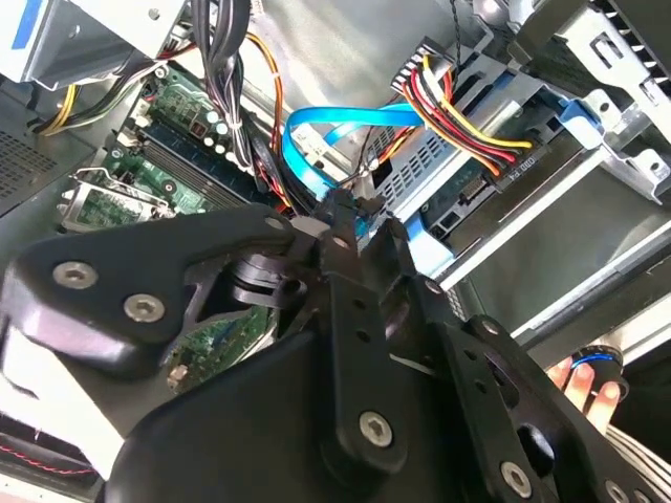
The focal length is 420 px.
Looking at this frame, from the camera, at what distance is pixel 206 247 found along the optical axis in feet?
0.29

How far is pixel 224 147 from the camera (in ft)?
0.99

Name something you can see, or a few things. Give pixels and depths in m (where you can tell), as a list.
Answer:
- black connector [514,168]: 0.161 m
- carrier [433,234]: 0.188 m
- flat blue wire [356,115]

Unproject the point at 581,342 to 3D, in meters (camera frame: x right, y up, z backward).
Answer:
(0.116, -0.043, -0.194)

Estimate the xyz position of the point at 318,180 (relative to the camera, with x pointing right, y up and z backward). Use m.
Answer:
(-0.006, 0.027, -0.163)

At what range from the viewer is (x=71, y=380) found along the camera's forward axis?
62mm

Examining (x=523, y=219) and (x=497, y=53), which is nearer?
(x=523, y=219)

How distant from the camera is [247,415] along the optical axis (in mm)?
63

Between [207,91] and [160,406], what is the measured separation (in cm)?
27.1

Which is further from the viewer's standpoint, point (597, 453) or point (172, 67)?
point (172, 67)

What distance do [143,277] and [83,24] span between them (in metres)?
0.14

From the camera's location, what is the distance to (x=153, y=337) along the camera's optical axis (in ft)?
0.21

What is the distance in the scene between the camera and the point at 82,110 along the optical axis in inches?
11.57

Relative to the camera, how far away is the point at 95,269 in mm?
71

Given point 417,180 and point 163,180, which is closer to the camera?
point 417,180

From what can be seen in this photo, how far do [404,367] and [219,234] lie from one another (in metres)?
0.05

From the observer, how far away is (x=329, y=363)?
0.241 feet
